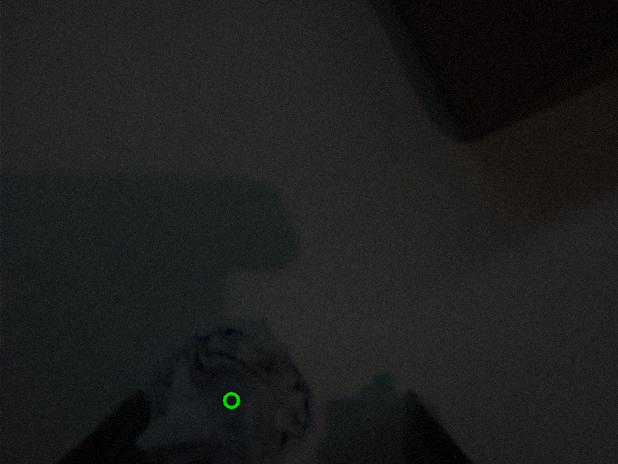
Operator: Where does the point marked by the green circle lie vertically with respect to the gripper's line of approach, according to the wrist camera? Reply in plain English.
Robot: In the gripper's frame, the point marked by the green circle sits relative to its pointing line, up or down, at 0.7 cm up.
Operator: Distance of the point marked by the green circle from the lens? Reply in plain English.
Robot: The z-distance from the camera to the point marked by the green circle is 8.9 cm.
